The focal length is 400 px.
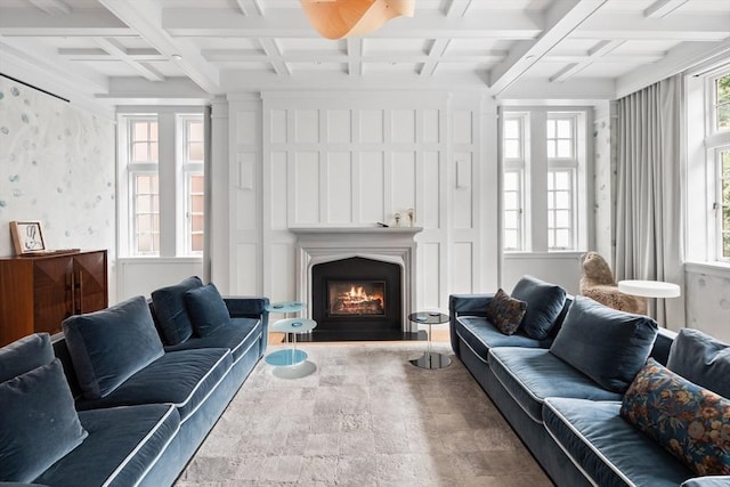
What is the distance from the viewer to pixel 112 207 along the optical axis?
217 inches

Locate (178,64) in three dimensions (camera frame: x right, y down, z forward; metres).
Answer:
(-1.88, -1.81, 4.06)

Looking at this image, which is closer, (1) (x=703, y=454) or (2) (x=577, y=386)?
(1) (x=703, y=454)

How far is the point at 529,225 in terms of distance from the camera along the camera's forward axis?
564 centimetres

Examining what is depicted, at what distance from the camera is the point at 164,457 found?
184cm

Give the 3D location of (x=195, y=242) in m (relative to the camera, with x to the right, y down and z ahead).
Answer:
(-2.40, -0.02, 5.71)

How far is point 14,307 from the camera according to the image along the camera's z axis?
3518 millimetres

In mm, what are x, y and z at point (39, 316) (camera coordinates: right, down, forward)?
(-2933, 657, 3629)

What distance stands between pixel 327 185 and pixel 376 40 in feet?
5.68

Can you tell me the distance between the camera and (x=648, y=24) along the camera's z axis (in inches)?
140

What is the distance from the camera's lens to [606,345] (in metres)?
2.21

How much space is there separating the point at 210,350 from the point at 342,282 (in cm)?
240

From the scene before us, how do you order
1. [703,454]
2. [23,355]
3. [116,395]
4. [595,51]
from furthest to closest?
1. [595,51]
2. [116,395]
3. [23,355]
4. [703,454]

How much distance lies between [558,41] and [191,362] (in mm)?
4042

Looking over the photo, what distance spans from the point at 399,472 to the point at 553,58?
14.0 ft

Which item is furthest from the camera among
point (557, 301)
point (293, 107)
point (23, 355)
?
point (293, 107)

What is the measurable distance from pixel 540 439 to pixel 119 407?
2.11 meters

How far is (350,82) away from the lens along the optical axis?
16.0 feet

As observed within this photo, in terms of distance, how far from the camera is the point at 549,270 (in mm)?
5602

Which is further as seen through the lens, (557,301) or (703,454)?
(557,301)

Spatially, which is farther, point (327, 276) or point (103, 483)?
point (327, 276)

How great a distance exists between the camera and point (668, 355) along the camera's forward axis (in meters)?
2.11

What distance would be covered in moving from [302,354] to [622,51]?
455 centimetres
